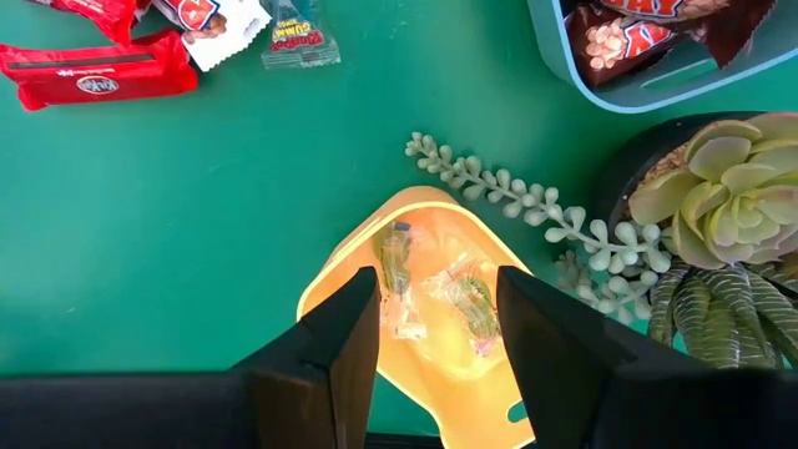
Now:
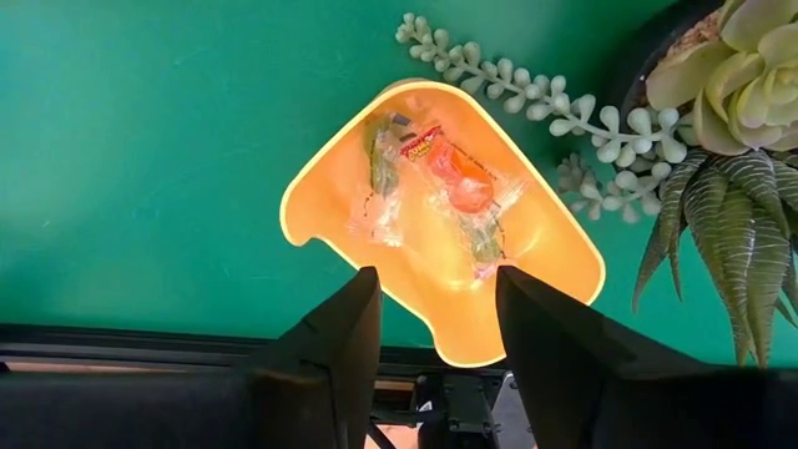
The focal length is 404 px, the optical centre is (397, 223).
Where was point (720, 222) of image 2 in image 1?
[706, 332]
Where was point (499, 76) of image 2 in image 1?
[498, 185]
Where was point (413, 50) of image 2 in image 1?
[420, 162]
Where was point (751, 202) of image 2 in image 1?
[732, 313]
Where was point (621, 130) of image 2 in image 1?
[610, 240]
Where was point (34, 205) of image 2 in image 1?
[61, 294]
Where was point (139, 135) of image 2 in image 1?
[167, 232]
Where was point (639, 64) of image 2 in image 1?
[621, 184]
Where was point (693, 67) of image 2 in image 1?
[668, 191]
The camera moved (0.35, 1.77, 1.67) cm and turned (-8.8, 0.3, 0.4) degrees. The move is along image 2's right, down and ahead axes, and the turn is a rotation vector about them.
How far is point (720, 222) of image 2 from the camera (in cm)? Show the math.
Match in image 1: (706, 332)
Lens distortion: small
With the camera's turn undone = (706, 332) rotated by (8.8, -0.3, -0.4) degrees = (695, 265)
Disparity in y = 265 - 222 = 43 px
Pixels from centre = 265 - 223 = 42 px
Depth = (focal length * move down - pixels from centre * move ahead) / disparity = (404 * 1.77 - 42 * 1.67) / 43 = (715.08 - 70.14) / 43 = 644.94 / 43 = 15.0 cm
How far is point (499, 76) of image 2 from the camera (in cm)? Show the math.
Match in image 1: (498, 185)
Lens distortion: small
With the camera's turn undone = (498, 185) rotated by (8.8, -0.3, -0.4) degrees = (498, 120)
Disparity in y = 120 - 76 = 44 px
Pixels from centre = 120 - 223 = -103 px
Depth = (focal length * move down - pixels from centre * move ahead) / disparity = (404 * 1.77 - (-103) * 1.67) / 44 = (715.08 - (-172.01)) / 44 = 887.09 / 44 = 20.2 cm
